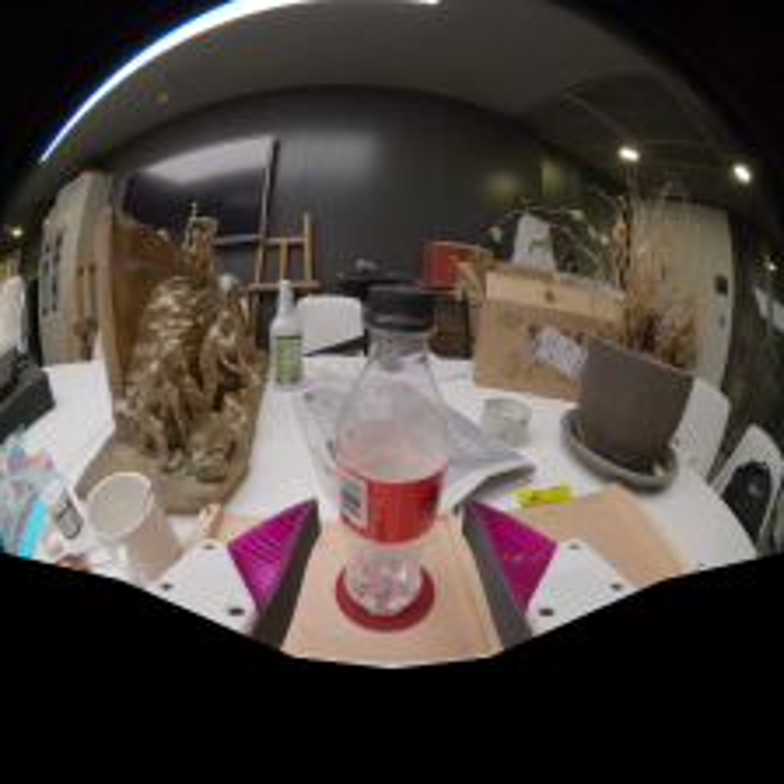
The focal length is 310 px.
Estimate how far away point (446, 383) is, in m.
0.723
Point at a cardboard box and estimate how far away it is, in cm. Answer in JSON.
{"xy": [516, 313], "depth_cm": 62.7}
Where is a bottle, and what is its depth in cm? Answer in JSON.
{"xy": [393, 425], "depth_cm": 13.7}
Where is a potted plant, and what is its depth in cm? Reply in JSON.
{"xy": [638, 379], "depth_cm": 32.1}
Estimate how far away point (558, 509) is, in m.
0.331
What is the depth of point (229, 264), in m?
1.927
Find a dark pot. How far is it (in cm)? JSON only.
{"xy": [631, 407], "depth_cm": 33.8}
